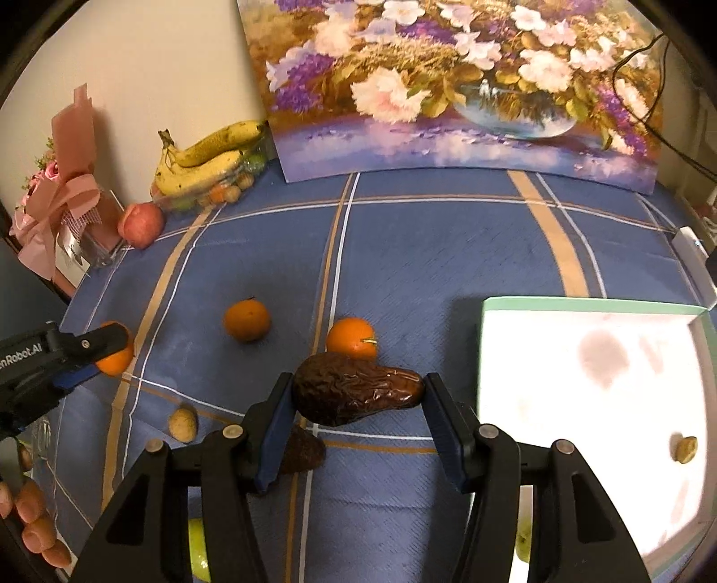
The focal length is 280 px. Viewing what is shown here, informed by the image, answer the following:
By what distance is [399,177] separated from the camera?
293mm

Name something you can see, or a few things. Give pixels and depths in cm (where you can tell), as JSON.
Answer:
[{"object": "flower painting", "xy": [461, 85], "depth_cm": 21.4}, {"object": "walnut", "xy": [684, 449]}, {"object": "cable", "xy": [657, 135]}, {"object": "dark wrinkled date", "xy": [356, 387], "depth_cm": 10.2}, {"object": "white tray", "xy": [592, 393]}]

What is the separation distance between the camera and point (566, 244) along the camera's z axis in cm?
19.5

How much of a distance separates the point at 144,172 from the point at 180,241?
26.3 centimetres

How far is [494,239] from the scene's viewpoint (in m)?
0.216

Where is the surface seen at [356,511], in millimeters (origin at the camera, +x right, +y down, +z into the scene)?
(0, 123, 133)

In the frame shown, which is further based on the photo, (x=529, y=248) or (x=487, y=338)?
(x=529, y=248)

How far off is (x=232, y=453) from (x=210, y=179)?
36.5cm

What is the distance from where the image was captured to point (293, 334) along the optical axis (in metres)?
0.207

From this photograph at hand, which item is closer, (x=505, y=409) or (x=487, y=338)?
(x=505, y=409)

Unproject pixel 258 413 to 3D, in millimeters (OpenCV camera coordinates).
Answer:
(-34, 36, 85)

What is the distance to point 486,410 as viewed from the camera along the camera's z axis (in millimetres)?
149

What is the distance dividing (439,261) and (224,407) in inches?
8.13

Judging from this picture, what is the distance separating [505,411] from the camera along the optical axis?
14.5 centimetres

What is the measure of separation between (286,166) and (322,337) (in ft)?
0.812

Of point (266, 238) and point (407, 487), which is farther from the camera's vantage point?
point (266, 238)

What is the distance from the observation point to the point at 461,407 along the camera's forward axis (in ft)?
0.287

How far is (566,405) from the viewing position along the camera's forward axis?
0.443 ft
